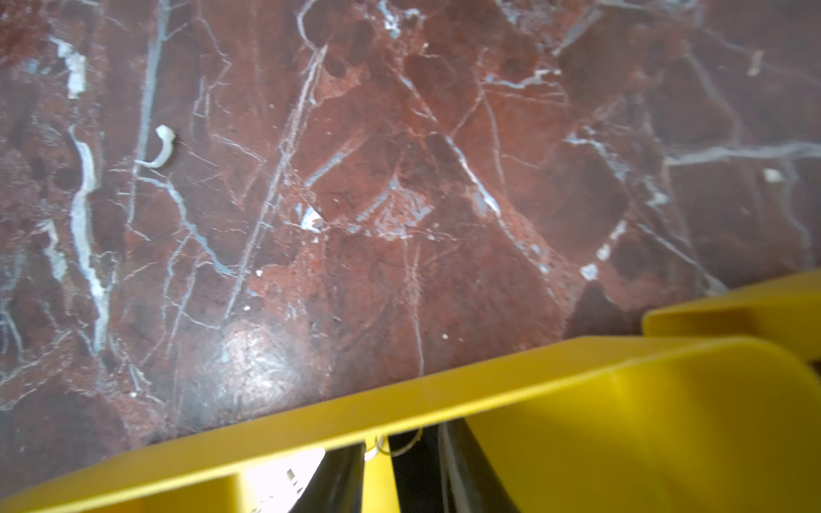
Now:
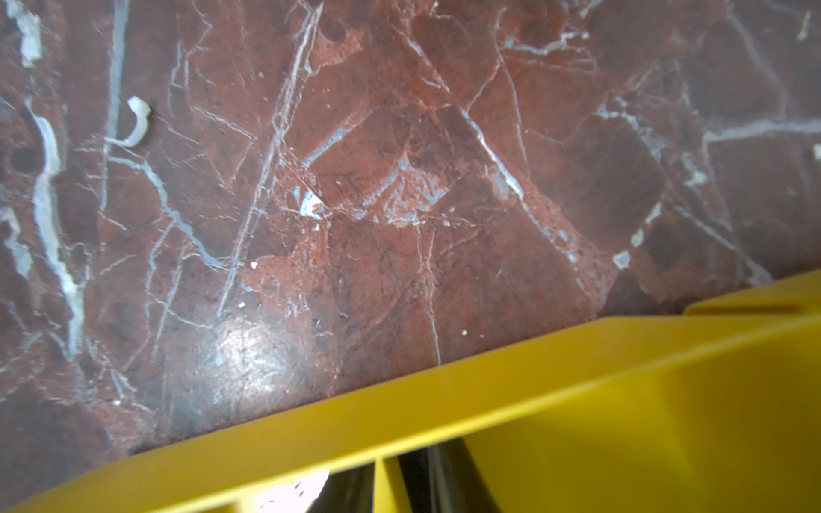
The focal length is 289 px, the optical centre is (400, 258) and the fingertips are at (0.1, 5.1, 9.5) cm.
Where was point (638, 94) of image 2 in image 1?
[604, 123]
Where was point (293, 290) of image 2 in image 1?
[293, 296]
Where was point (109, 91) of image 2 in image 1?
[140, 120]
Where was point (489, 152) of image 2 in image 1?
[470, 174]
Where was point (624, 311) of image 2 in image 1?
[591, 319]
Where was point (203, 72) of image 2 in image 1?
[221, 104]
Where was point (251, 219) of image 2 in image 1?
[258, 232]
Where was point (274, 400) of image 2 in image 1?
[272, 395]
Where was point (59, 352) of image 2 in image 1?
[85, 348]
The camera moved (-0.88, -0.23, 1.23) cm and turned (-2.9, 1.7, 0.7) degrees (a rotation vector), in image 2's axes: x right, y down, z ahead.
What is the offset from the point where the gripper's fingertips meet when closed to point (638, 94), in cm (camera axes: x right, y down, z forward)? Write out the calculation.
In image 1: (604, 123)
Lens distortion: small
With the camera's turn undone = (604, 123) rotated by (2.9, -1.7, -0.7) degrees = (595, 105)
Shift in x = 595 - 638 = -43 px
Pixels from centre = 595 - 400 = 195 px
Depth = (focal length * move right - pixels from centre * move ahead) / shift = (289 * (-0.88) - 195 * 1.23) / (-43) = (-254.32 - 239.85) / (-43) = -494.17 / (-43) = 11.5 cm
Right of the camera: about 9.5 cm
Down from the camera: about -6.1 cm
From the fingertips = (right, down, depth) - fingertips = (9.5, -6.1, 11.5) - (0.1, 5.1, 9.5) = (9.4, -11.2, 2.0) cm
If I closed now, would that point be between the fingertips? no
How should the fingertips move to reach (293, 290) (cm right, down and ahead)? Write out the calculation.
In image 1: (293, 296)
Lens distortion: small
With the camera's turn undone = (293, 296) rotated by (2.9, -1.7, -0.7) degrees = (284, 283)
Shift in x = 284 - 293 = -9 px, too small to triangulate
Estimated depth: about 11.6 cm
Right of the camera = (x - centre x) * depth / focal length = (293 - 400) * 11.6 / 289 = -4.3 cm
Down from the camera = (y - centre y) * depth / focal length = (290 - 258) * 11.6 / 289 = 1.3 cm
From the fingertips = (right, down, depth) - fingertips = (-4.3, 1.3, 11.6) - (0.1, 5.1, 9.5) = (-4.4, -3.8, 2.1) cm
If I closed now, would that point be between the fingertips? no
